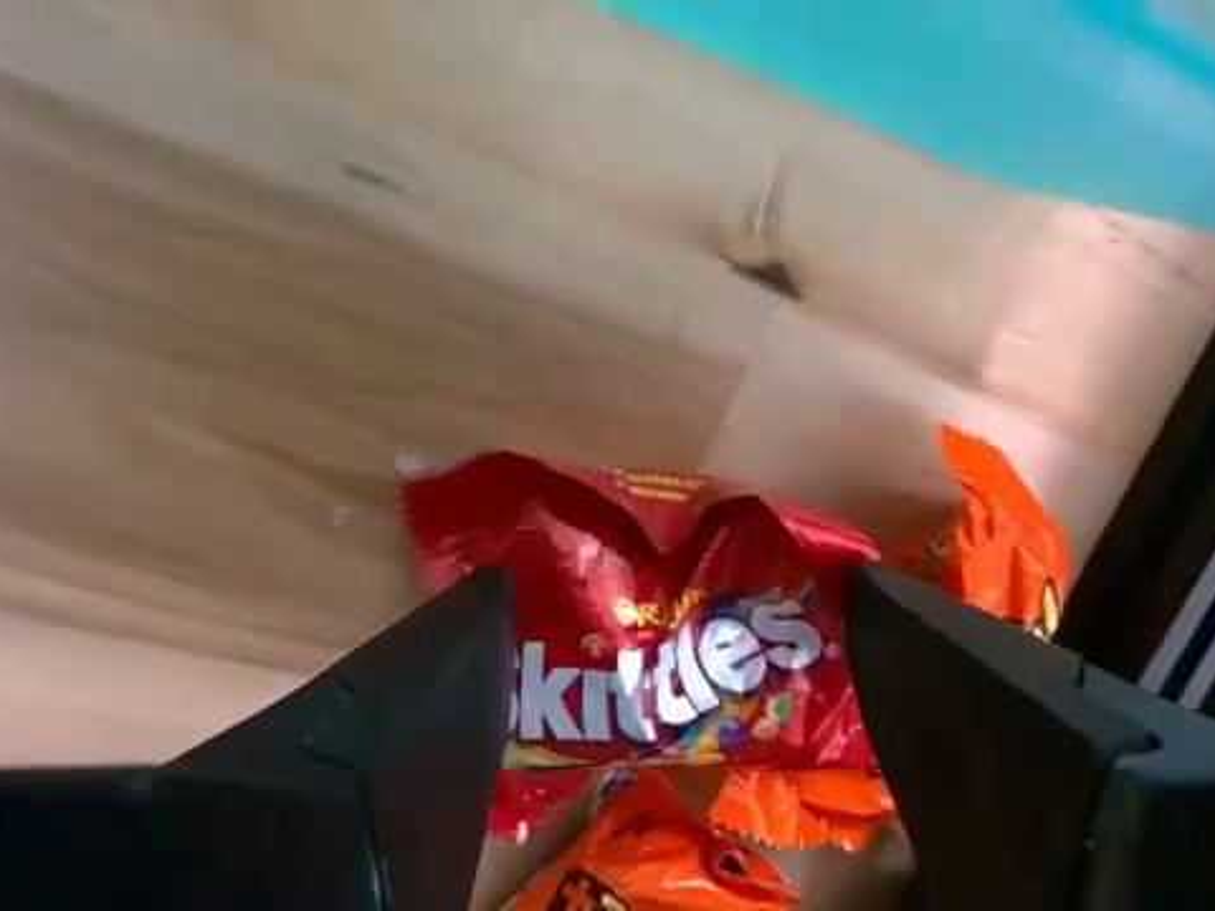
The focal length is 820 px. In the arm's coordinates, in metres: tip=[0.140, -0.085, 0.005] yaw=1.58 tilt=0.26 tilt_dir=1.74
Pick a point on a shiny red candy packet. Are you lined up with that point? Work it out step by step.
Shiny red candy packet: at (679, 573)
Going straight down, the gripper lands at: (684, 584)
Error right in the image ≈ 0.000 m
Error up in the image ≈ 0.002 m
Image right, in the arm's axes = (cos(yaw), sin(yaw)) = (cos(1.58), sin(1.58)) = (-0.009, 1.000)
Image up, in the arm's axes = (-sin(yaw), cos(yaw)) = (-1.000, -0.009)
Move = error right × image right + error up × image up = 0.000 × (-0.009, 1.000) + 0.002 × (-1.000, -0.009) = (-0.002, 0.000) m
Goal = tip + move = (0.140, -0.085) + (-0.002, 0.000) = (0.138, -0.085) m
Distance to move = √((-0.002)² + 0.000²) = 0.002 m
Lined up (within 0.02 m)? 0.002 < 0.02, so yes
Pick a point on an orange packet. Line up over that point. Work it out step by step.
Orange packet: at (998, 557)
Going straight down, the gripper lands at: (684, 584)
Error right in the image ≈ 0.050 m
Error up in the image ≈ -0.001 m
Image right, in the arm's axes = (cos(yaw), sin(yaw)) = (cos(1.58), sin(1.58)) = (-0.009, 1.000)
Image up, in the arm's axes = (-sin(yaw), cos(yaw)) = (-1.000, -0.009)
Move = error right × image right + error up × image up = 0.050 × (-0.009, 1.000) + (-0.001) × (-1.000, -0.009) = (0.001, 0.050) m
Goal = tip + move = (0.140, -0.085) + (0.001, 0.050) = (0.141, -0.035) m
Distance to move = √(0.001² + 0.050²) = 0.050 m
Lined up to begin with (within 0.02 m)? 0.050 ≥ 0.02, so no
